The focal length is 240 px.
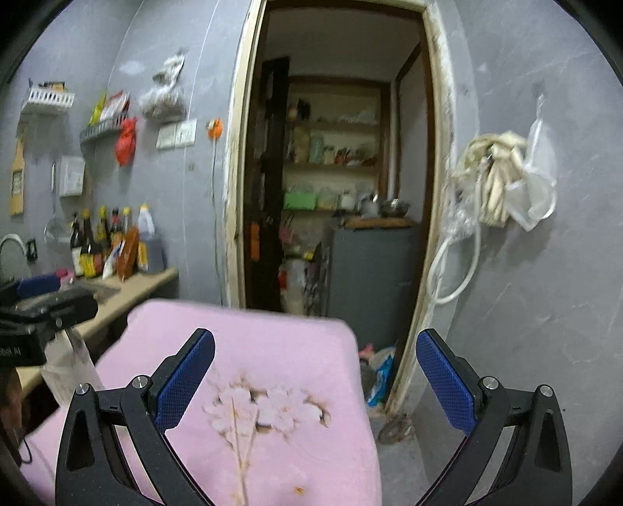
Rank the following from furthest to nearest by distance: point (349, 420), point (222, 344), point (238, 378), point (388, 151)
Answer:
point (388, 151), point (222, 344), point (238, 378), point (349, 420)

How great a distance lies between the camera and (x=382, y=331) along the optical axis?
127.1 centimetres

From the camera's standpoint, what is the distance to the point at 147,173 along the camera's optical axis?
70.4 cm

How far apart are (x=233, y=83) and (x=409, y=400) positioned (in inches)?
58.98

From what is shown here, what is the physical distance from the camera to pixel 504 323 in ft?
1.598

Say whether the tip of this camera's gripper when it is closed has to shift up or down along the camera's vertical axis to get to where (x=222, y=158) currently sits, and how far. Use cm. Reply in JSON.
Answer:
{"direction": "up", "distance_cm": 38.1}

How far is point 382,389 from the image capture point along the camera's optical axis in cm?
106.5

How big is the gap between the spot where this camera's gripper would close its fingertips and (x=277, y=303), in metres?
1.642

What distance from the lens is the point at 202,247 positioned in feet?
2.564

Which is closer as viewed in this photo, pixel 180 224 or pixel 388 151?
pixel 180 224

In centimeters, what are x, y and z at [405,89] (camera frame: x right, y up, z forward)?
(68.6, 129.5, 134.6)

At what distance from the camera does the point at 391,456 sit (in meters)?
0.775

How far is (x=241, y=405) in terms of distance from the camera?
0.997 feet

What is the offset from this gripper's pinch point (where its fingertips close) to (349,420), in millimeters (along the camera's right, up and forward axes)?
(49, -186, 154)

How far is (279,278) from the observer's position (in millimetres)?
1704

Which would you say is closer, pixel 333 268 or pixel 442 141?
pixel 442 141

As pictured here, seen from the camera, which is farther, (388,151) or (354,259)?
(388,151)

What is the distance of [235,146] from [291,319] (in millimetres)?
576

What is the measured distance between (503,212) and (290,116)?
1.802 metres

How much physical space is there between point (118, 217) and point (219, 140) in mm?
533

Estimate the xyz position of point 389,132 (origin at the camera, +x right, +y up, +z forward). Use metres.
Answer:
(0.622, 1.064, 1.677)

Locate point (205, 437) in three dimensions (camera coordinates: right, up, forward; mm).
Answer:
(-143, -233, 231)

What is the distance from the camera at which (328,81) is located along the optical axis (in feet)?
5.256

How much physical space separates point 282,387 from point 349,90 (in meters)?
2.213

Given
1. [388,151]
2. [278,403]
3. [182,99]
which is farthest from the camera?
[388,151]

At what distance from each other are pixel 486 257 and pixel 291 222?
1673 millimetres

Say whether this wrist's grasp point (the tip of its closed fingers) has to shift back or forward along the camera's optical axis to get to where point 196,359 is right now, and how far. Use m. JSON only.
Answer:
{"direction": "back", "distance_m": 0.045}
